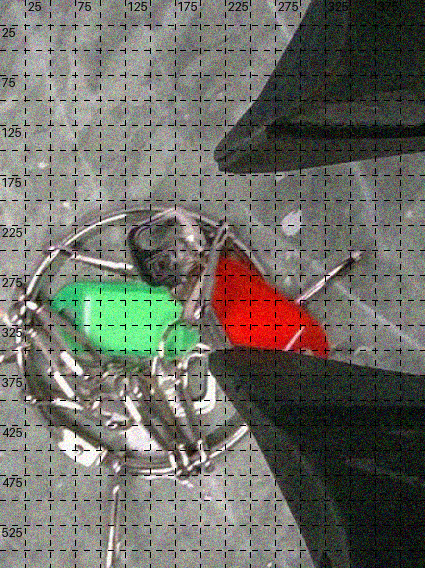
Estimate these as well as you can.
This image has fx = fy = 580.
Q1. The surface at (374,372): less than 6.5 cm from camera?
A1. no

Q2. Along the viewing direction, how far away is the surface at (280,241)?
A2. Depth: 18.6 cm.

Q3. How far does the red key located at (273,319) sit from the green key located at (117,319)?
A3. I'd say 4.7 cm.

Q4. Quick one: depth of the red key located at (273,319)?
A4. 17.8 cm from the camera.

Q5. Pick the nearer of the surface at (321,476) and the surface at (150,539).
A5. It's the surface at (321,476).

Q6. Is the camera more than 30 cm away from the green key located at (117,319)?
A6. no

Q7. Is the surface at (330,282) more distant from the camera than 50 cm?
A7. no

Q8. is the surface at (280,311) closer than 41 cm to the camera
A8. yes

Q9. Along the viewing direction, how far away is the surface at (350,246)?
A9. I'd say 18.9 cm.

